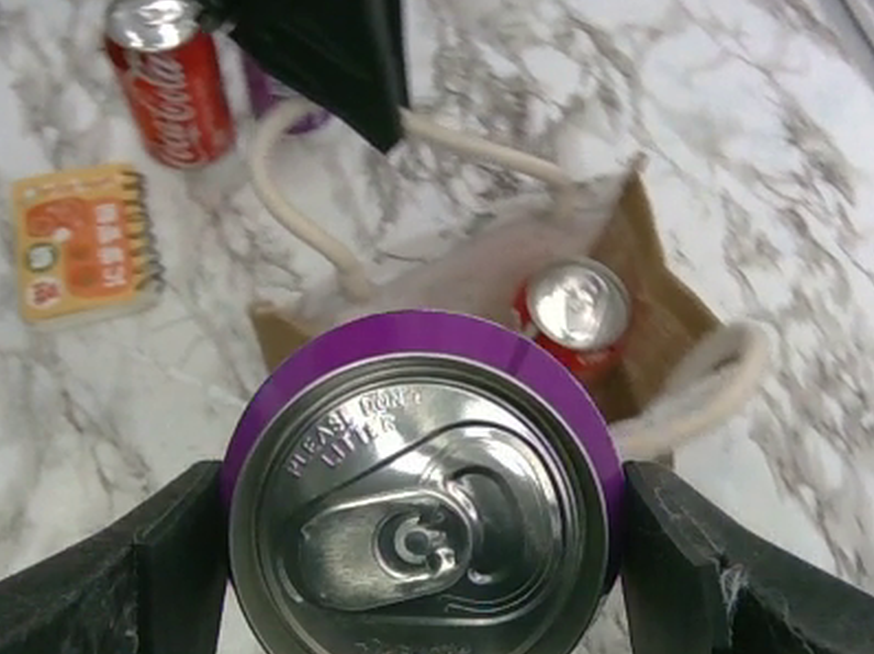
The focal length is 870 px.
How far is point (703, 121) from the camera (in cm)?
65.7
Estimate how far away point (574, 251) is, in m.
0.493
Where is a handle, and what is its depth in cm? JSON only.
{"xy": [286, 113], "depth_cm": 45.1}
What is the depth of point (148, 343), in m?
0.545
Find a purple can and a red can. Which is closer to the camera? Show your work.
Purple can: pixel (424, 470), depth ~ 12.1 cm
Red can: pixel (161, 49), depth ~ 49.0 cm
Comparison: 12.1 < 49.0
Answer: purple can
